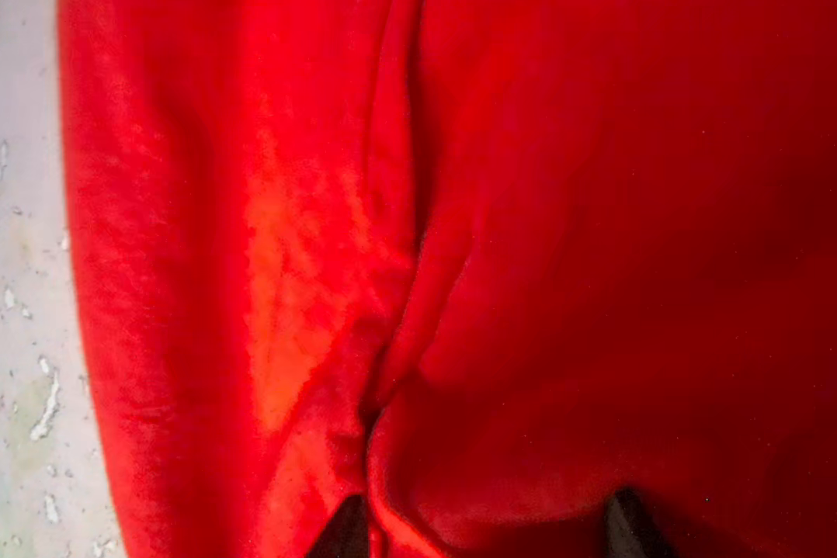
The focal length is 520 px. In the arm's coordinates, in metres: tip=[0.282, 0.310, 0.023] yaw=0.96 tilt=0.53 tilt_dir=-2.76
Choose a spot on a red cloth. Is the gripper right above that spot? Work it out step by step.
Red cloth: pixel (639, 93)
Going straight down, the gripper lands at: (474, 511)
Offset right in the image ≈ 0.024 m
Offset up in the image ≈ 0.069 m
Image right, in the arm's axes = (cos(yaw), sin(yaw)) = (cos(0.96), sin(0.96)) = (0.574, 0.819)
Image up, in the arm's axes = (-sin(yaw), cos(yaw)) = (-0.819, 0.574)
Move = offset right × image right + offset up × image up = 0.024 × (0.574, 0.819) + 0.069 × (-0.819, 0.574) = (-0.043, 0.059) m
New position = tip + move = (0.282, 0.310) + (-0.043, 0.059) = (0.239, 0.369) m
Distance to move = √((-0.043)² + 0.059²) = 0.073 m
Lined up (within 0.02 m)? 0.073 ≥ 0.02, so no
